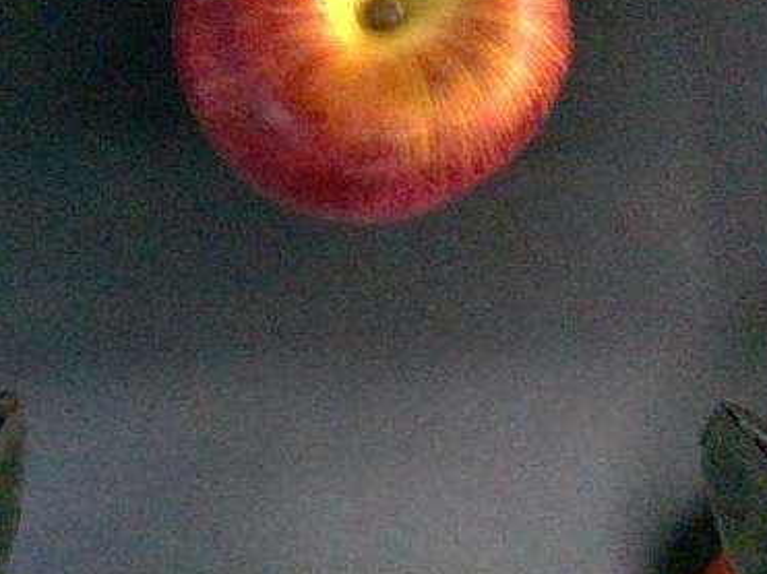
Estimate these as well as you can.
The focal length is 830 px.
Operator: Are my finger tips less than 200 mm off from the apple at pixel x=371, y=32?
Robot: Yes
